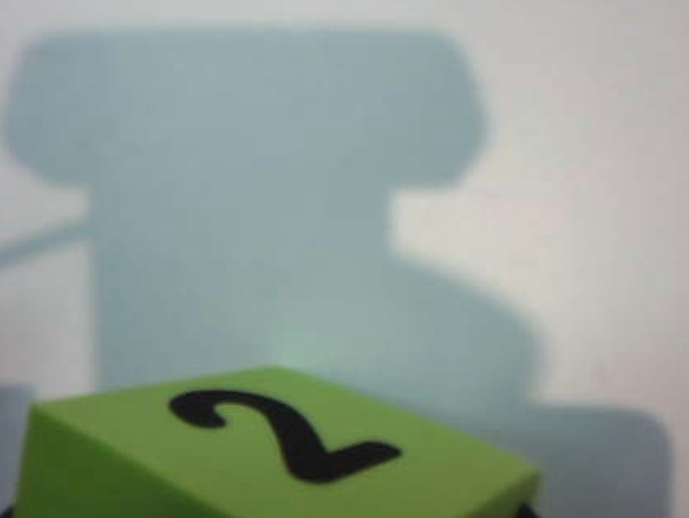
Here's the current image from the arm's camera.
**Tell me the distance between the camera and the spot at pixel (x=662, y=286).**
4.8 inches.

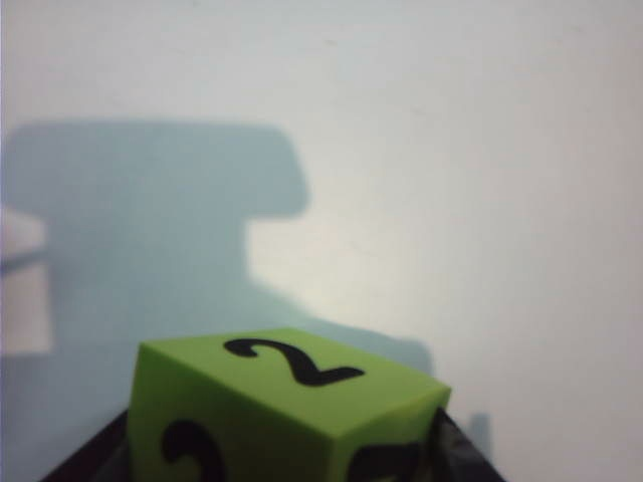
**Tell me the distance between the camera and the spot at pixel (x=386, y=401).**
3.2 inches.

